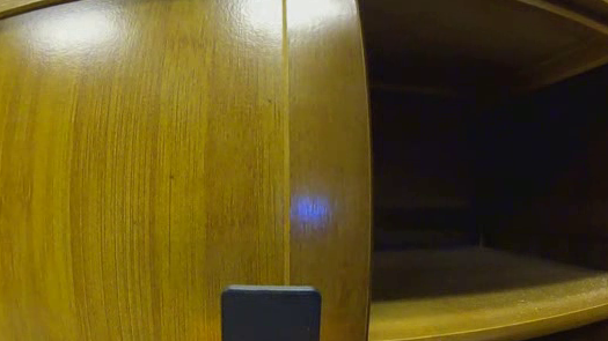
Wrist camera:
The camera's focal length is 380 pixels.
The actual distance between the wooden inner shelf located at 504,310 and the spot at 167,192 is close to 201 millimeters.
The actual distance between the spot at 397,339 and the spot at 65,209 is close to 165 millimeters.
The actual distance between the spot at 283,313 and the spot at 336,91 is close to 100 millimeters.
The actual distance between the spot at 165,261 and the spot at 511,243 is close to 443 millimeters.
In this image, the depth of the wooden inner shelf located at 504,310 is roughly 186 millimeters.
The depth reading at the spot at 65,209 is 134 millimeters.
